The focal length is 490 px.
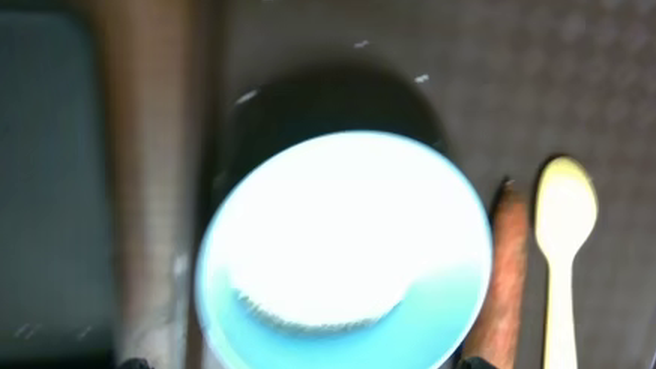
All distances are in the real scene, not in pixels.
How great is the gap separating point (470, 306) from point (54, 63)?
0.672 ft

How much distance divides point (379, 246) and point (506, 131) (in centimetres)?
8.6

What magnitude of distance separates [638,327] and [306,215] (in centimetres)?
21.9

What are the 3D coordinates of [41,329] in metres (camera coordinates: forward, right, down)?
(0.221, -0.137, 0.069)

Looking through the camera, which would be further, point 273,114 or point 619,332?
point 619,332

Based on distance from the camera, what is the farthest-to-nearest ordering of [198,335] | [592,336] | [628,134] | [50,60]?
[592,336] > [628,134] > [198,335] > [50,60]

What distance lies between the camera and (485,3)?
23.2 centimetres

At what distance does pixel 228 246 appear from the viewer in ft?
0.68

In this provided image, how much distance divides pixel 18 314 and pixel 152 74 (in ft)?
0.42

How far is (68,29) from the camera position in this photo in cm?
19.7

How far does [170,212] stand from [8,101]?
0.267ft

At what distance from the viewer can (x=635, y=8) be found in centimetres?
24.8

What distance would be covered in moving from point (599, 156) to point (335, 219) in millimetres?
145

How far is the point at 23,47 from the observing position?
195 millimetres

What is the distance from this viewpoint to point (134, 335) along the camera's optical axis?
23.1cm

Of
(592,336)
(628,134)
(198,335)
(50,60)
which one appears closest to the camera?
(50,60)

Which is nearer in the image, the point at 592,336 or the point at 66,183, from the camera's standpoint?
the point at 66,183

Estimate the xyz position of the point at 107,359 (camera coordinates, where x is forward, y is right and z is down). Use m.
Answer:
(0.231, -0.110, 0.087)

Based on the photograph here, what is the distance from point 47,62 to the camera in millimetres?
198

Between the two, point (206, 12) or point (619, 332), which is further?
point (619, 332)

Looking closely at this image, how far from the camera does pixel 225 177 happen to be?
22.4cm

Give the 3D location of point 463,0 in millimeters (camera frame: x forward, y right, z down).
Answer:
(229, 61, -83)

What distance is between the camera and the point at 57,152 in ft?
0.68
